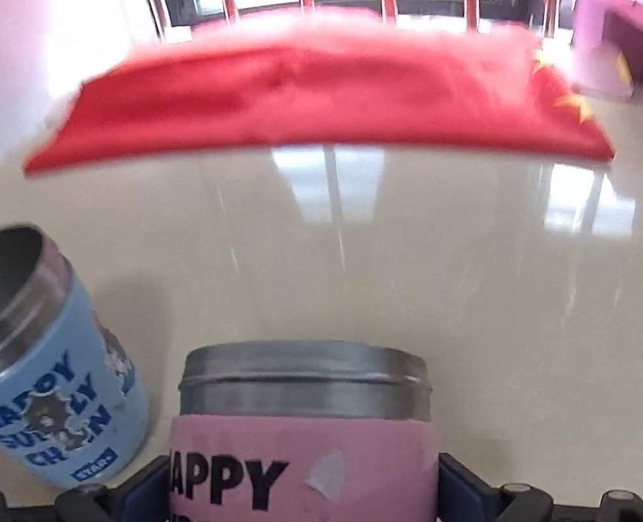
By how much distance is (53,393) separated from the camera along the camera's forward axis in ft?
0.52

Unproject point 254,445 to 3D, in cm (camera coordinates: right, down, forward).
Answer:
(-1.4, 3.8, 9.3)

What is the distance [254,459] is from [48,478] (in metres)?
0.15

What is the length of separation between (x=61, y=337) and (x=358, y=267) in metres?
0.19

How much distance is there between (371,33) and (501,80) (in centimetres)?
18.5

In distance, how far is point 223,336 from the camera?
273 mm

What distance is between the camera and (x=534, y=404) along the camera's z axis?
21.6 centimetres

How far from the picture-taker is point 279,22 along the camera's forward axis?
0.66 meters

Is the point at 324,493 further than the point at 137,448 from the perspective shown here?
No

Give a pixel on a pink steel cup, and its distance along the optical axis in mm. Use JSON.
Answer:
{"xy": [303, 465], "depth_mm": 91}

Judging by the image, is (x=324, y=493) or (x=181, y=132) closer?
(x=324, y=493)

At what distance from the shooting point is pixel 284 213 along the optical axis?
0.36 m

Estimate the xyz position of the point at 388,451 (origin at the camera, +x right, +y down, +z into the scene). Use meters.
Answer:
(0.015, 0.041, 0.099)

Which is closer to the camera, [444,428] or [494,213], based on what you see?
[444,428]

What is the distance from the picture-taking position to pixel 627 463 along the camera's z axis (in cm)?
18.3

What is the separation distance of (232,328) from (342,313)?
0.06 meters

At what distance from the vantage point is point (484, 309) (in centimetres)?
26.6

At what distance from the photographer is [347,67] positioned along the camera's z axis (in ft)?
1.71
